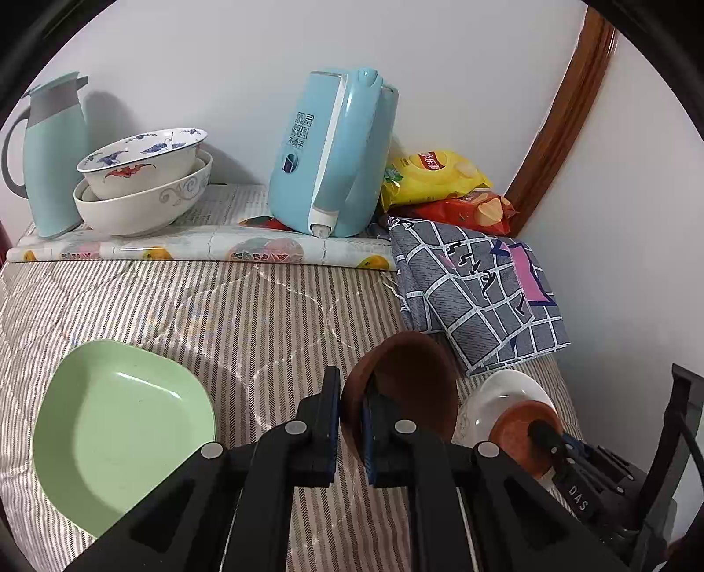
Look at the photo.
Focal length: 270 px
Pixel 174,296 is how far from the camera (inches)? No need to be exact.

It's roughly 9 in from the lens.

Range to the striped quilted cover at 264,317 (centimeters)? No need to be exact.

Looks like 24 cm.

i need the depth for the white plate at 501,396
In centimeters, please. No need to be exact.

That's 21 cm.

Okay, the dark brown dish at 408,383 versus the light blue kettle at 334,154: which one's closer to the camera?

Should be the dark brown dish.

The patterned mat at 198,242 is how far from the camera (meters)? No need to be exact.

Around 0.25 m.

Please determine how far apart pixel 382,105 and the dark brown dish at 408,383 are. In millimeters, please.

267 mm

